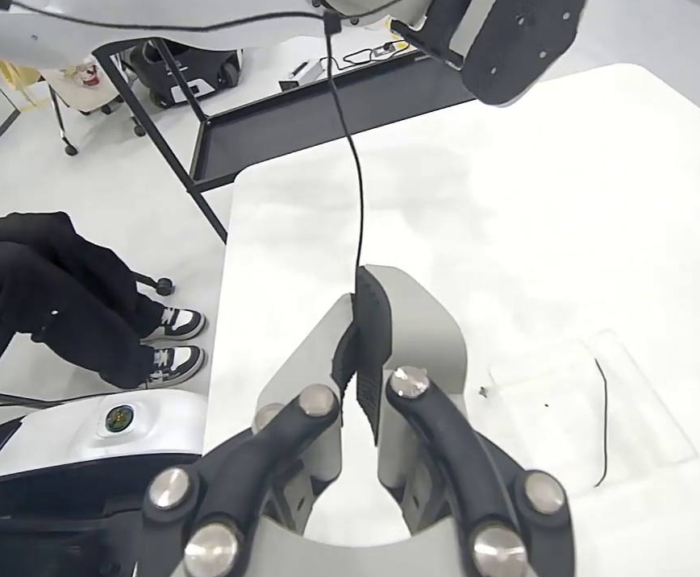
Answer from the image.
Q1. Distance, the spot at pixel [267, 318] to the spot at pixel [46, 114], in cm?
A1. 330.1 cm

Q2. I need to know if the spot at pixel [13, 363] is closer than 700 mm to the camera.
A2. No

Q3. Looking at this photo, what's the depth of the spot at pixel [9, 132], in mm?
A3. 2717 mm

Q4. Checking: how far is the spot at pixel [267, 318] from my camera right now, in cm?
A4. 39.3 cm

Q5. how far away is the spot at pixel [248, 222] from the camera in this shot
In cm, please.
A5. 48.4 cm

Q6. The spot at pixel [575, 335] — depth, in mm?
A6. 306 mm

